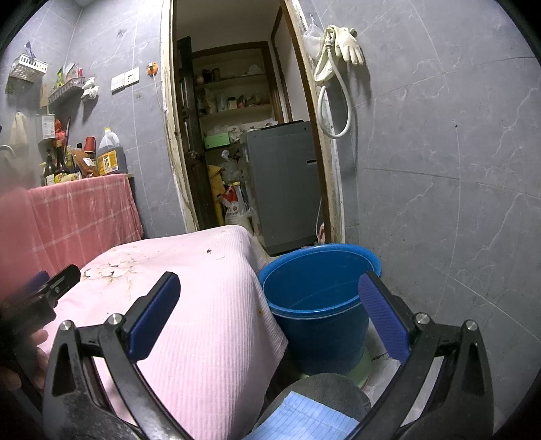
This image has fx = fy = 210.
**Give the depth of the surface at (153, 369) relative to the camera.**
Depth: 0.140 m.

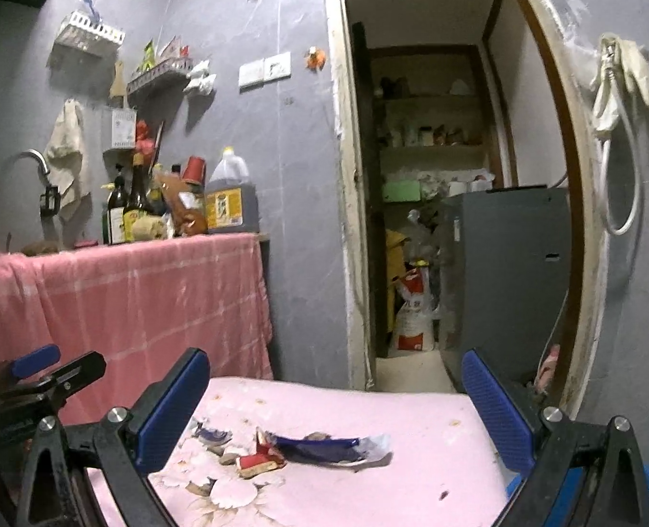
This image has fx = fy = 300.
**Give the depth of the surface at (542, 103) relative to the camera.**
Depth: 0.947 m.

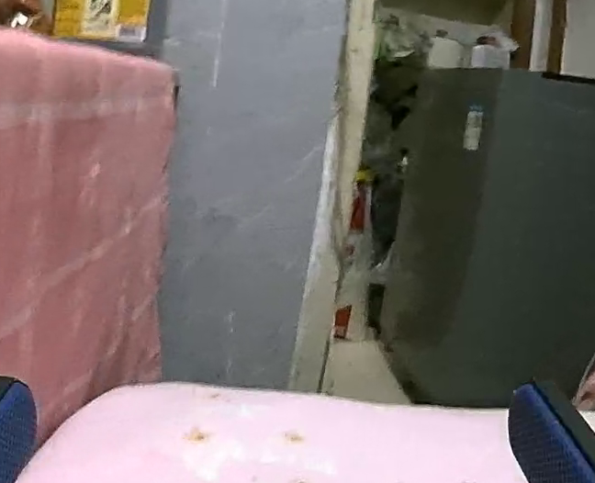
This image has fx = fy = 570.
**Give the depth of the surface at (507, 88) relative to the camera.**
Depth: 1.082 m.

